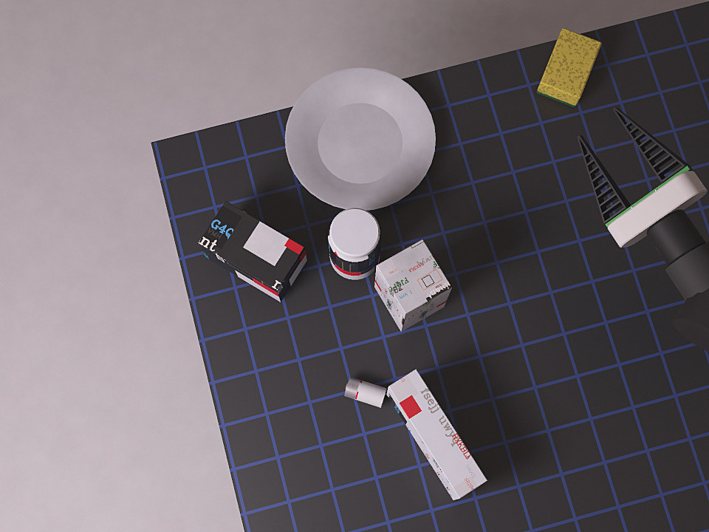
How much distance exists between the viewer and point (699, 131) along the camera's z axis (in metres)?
1.539

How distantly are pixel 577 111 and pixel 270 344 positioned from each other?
1.734 feet

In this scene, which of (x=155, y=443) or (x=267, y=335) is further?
(x=155, y=443)

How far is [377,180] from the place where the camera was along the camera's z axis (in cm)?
151.9

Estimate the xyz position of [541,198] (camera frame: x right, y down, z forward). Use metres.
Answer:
(0.253, -0.091, 1.518)

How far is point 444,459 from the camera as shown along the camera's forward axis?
1.351 m

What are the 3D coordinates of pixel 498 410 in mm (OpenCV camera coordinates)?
(187, 187, 1454)

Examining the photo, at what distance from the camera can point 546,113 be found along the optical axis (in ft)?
5.069

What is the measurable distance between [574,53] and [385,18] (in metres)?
0.868

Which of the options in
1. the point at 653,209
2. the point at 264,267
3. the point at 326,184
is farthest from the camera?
the point at 326,184

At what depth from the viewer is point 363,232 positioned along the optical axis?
4.505 ft

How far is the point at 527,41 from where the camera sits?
91.30 inches

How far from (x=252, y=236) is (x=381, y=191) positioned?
7.68 inches

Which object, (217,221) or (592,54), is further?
(592,54)

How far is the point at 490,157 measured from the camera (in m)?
1.531

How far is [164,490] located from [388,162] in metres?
0.911

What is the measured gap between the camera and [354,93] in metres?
1.542
